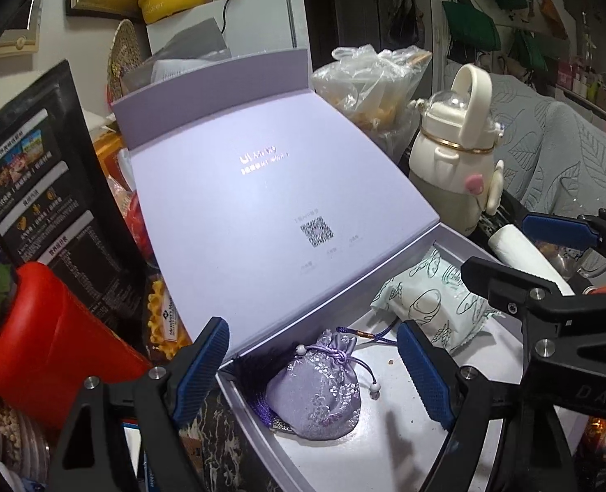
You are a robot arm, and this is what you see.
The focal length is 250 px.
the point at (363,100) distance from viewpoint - 248mm
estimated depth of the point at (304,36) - 605mm
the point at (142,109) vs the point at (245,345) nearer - The point at (245,345)
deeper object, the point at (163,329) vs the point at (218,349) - The point at (163,329)
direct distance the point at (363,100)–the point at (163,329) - 307mm
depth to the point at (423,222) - 200mm
